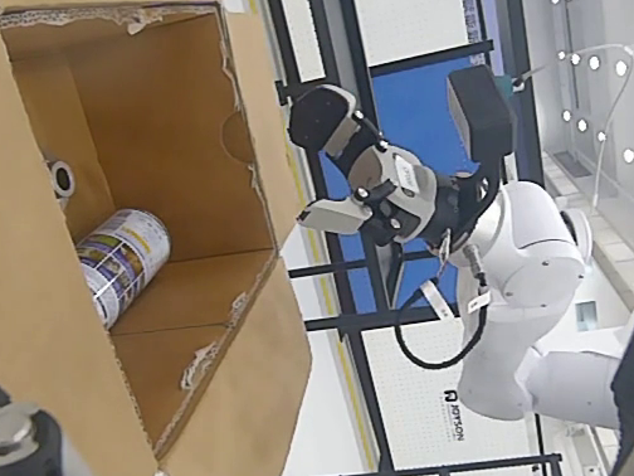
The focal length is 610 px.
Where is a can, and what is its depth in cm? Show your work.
Location: (122, 257)
Edge pixels: (88, 235), (145, 285)
Apparent span = √((145 − 88)² + (285 − 235)²) = 76 px
True span ≈ 5.9 cm
Depth = focal length × true span ÷ apparent span = 610 × 5.9 ÷ 76 = 47.4 cm
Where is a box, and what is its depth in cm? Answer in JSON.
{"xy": [106, 58], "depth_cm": 52.6}
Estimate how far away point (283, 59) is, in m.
3.417
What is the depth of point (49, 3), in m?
0.265
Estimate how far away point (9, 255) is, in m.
0.200
